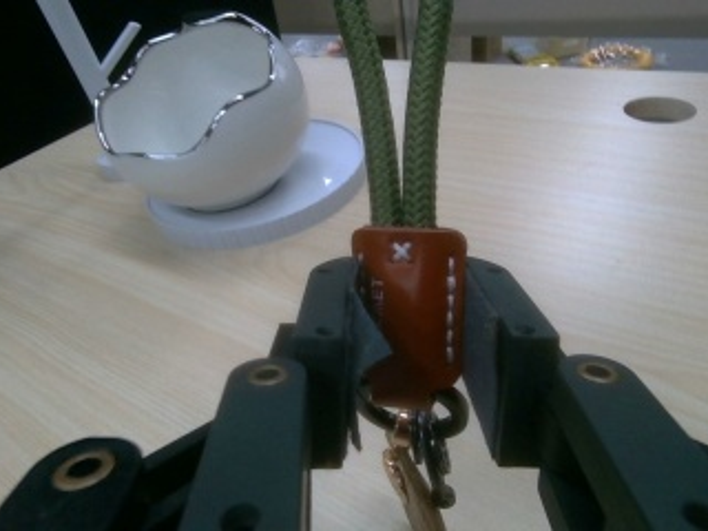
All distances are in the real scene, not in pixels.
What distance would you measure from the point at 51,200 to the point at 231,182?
218mm

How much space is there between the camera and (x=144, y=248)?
33.2 centimetres

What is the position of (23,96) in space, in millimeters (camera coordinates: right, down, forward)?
(-476, -244, 696)

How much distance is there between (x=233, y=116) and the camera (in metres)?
0.27

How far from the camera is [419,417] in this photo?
0.303ft

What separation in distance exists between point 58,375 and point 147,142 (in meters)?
0.16

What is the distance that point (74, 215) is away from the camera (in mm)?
384

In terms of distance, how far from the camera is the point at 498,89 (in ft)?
1.44

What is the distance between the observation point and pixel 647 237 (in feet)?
0.84

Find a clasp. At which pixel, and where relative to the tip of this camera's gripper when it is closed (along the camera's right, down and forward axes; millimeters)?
[408,441], offset (0, 28, -20)

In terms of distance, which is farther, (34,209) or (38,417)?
(34,209)

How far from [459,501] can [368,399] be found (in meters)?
0.10

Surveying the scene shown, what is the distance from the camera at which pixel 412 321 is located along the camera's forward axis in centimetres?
9.1

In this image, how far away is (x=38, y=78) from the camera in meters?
0.71

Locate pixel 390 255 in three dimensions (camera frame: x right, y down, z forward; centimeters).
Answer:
(0.7, -0.2, 9.1)

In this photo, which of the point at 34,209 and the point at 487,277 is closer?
the point at 487,277

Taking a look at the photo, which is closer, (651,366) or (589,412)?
(589,412)

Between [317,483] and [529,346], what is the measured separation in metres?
0.14
